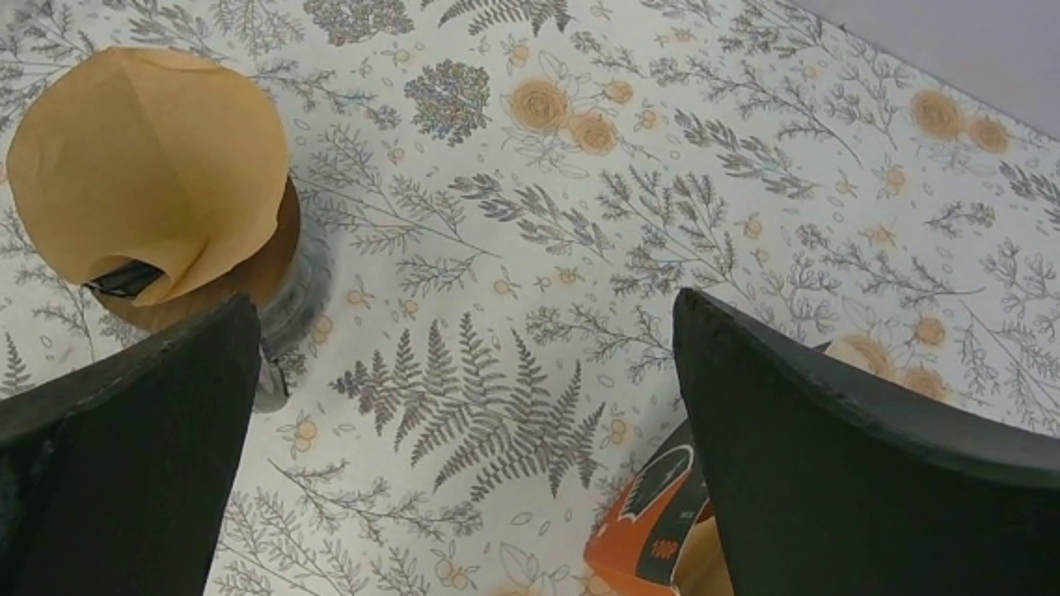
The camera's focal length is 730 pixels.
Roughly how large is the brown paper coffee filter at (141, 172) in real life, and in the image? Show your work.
True size ≈ 10.1 cm
Edges: (17, 131), (275, 217)
Size in pixels = √((275 - 17)² + (217 - 131)²) = 272 px
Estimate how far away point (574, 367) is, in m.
0.434
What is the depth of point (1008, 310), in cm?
47.6
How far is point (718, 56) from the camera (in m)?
0.519
